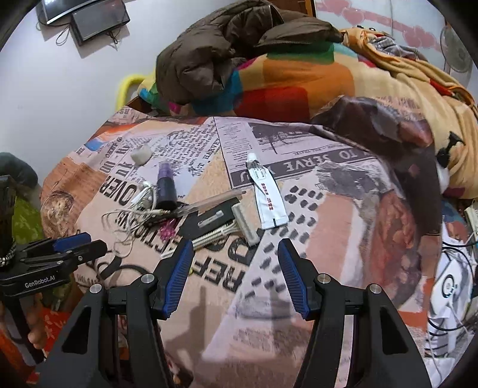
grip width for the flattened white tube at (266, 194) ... 2.7 cm
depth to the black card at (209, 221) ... 20.4 cm
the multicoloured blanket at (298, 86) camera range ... 29.6 cm
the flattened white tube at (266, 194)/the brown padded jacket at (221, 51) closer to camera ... The flattened white tube
